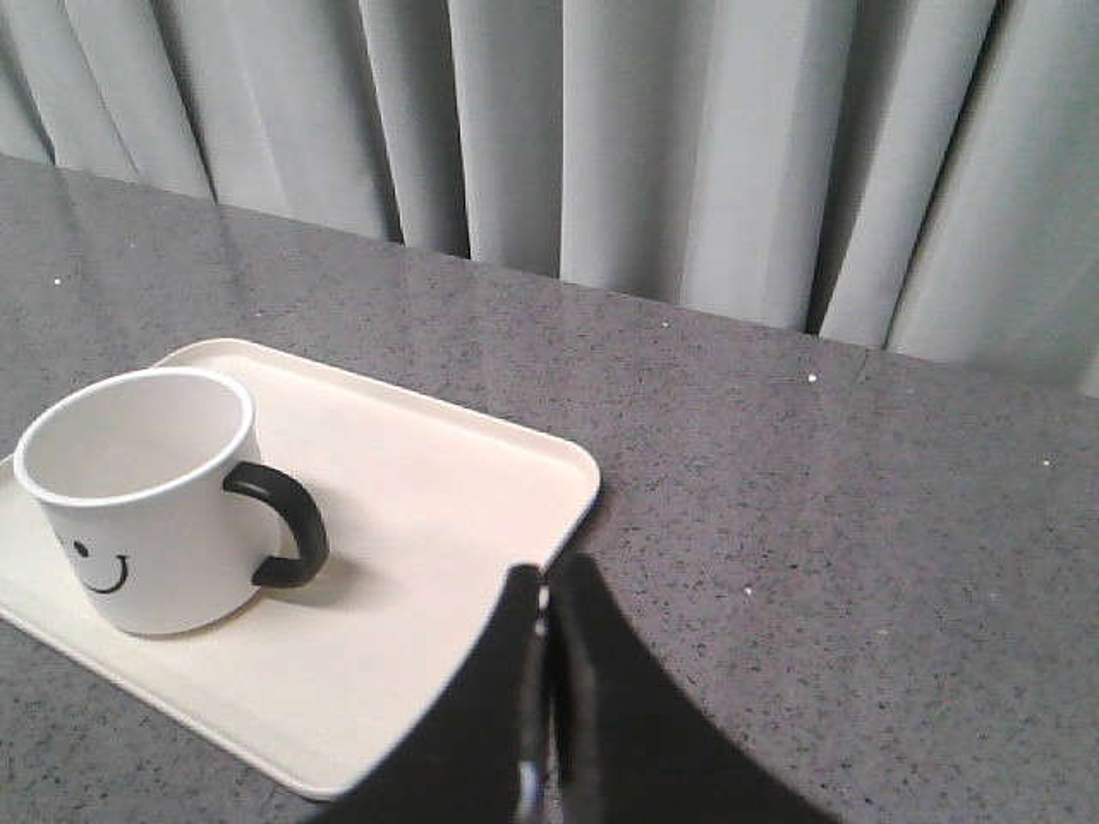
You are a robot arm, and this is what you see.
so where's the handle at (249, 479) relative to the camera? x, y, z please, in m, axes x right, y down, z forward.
(-0.121, 0.036, 0.348)
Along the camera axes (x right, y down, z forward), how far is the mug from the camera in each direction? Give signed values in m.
(-0.177, 0.030, 0.416)
